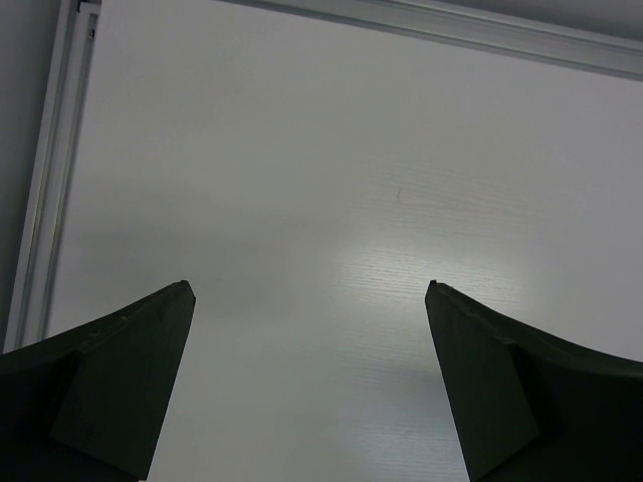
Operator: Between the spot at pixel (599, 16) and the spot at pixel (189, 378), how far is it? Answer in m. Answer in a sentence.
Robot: The estimated distance from the spot at pixel (599, 16) to the spot at pixel (189, 378) is 0.60 meters.
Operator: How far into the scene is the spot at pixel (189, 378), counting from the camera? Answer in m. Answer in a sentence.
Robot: From where the picture was taken, the spot at pixel (189, 378) is about 0.40 meters away.
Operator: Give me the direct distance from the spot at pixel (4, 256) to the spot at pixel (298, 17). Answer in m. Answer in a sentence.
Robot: From the spot at pixel (4, 256) to the spot at pixel (298, 17) it is 0.40 meters.
